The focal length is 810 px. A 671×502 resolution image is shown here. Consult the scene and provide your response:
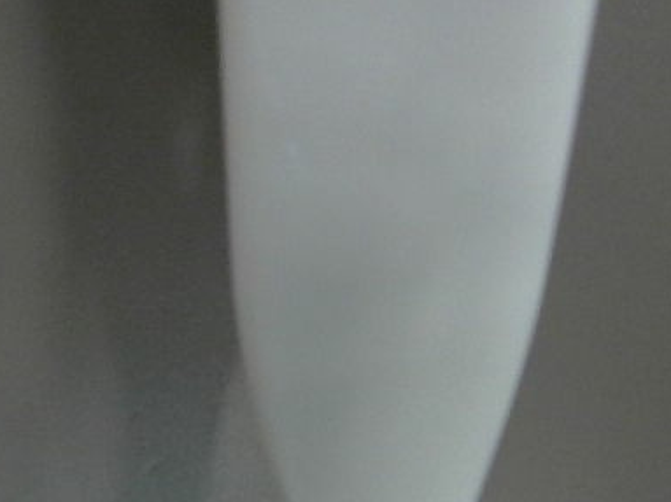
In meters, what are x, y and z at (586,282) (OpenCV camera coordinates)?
(0.063, 0.008, 0.210)

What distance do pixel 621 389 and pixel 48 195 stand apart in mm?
158

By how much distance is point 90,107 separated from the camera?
0.179 m

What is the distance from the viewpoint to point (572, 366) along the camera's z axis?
0.220m

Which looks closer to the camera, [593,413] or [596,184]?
[596,184]

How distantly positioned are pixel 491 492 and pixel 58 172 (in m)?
0.148

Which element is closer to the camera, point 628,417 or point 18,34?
point 18,34

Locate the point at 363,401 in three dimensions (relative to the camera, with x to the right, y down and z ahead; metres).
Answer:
(0.007, 0.036, 0.197)

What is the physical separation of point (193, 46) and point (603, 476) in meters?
0.165

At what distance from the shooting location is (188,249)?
19.5 centimetres

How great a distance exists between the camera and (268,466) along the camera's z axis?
0.222 metres

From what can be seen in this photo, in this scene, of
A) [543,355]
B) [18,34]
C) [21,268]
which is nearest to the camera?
[18,34]

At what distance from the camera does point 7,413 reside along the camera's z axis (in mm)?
209

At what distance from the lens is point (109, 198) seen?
188mm

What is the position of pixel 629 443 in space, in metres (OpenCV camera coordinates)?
(0.082, 0.054, 0.232)

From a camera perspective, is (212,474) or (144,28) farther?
(212,474)

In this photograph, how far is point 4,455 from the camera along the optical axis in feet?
0.702

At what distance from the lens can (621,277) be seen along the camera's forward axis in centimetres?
21.0

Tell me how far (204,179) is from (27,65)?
0.151 feet

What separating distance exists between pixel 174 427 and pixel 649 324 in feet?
0.420

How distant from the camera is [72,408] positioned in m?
0.210

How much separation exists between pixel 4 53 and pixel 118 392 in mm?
90

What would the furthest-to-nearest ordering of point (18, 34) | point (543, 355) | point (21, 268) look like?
point (543, 355)
point (21, 268)
point (18, 34)
